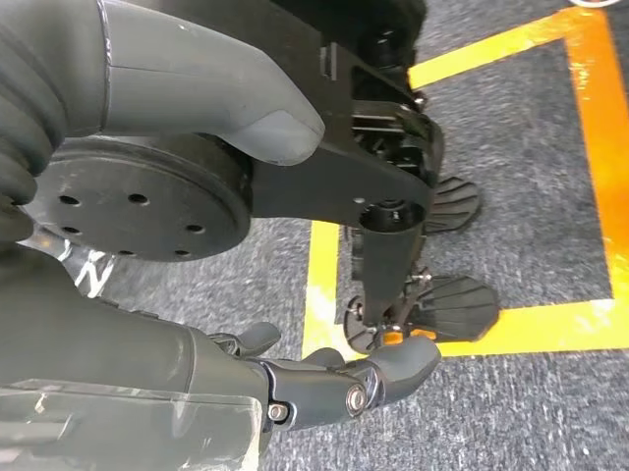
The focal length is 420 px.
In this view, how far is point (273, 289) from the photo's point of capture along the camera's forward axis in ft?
2.919

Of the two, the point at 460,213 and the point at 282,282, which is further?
the point at 282,282

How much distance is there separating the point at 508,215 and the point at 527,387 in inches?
10.23

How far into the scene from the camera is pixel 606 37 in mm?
689

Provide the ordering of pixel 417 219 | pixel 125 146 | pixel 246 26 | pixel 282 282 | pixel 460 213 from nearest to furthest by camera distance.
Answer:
pixel 125 146
pixel 246 26
pixel 417 219
pixel 460 213
pixel 282 282

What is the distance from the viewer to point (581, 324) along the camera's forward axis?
55.0cm

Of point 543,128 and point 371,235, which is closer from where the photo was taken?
point 371,235

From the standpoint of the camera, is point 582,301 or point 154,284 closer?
point 582,301

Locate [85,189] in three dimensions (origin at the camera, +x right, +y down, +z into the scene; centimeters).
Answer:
(-10.1, -2.0, 18.9)

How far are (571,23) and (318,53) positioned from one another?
0.706m

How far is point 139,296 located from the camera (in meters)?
1.161

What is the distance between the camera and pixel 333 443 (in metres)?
0.682

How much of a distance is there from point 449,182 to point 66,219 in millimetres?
627

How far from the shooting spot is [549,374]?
0.549 metres

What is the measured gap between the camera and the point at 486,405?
22.72 inches

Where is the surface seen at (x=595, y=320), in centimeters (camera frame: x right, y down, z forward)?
(36.9, 11.2, 54.3)

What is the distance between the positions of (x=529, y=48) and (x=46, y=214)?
2.724 feet

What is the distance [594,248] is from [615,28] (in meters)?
0.391

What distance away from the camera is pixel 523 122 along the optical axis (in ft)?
2.334

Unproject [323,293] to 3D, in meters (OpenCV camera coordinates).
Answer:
(0.018, 0.113, 0.813)

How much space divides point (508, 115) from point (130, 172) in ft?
2.353

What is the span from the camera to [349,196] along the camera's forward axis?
28.1 centimetres

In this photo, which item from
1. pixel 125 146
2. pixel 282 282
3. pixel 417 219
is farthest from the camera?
pixel 282 282
